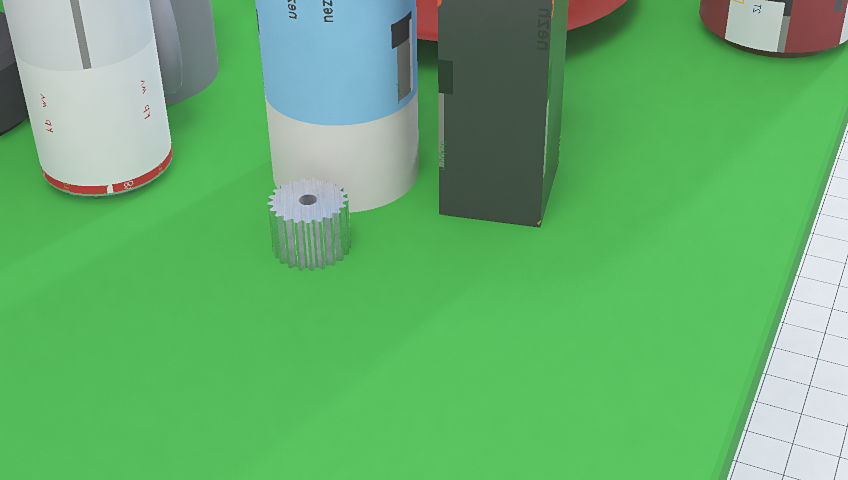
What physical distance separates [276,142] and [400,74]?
58 mm

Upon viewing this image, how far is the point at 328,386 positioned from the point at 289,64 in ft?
0.404

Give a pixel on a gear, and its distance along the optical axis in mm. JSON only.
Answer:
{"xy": [309, 224], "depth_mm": 452}

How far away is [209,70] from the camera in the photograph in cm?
57.5

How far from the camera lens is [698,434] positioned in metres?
0.395

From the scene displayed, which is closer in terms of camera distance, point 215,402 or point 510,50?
point 215,402

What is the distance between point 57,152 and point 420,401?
0.607ft

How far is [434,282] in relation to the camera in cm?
45.8

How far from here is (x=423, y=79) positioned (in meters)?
0.579

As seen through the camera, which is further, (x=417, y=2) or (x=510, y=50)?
(x=417, y=2)

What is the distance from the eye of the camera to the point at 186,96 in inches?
22.33

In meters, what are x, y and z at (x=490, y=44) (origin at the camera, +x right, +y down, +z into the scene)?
(0.023, -0.069, 0.442)

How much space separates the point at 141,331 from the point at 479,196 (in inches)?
5.37

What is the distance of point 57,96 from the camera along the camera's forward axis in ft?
1.551

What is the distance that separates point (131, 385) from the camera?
41.6cm

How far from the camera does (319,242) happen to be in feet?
1.502

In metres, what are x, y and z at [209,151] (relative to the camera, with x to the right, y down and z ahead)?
(-0.091, -0.037, 0.532)

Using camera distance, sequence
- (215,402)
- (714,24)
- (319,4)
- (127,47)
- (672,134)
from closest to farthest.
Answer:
(215,402)
(319,4)
(127,47)
(672,134)
(714,24)
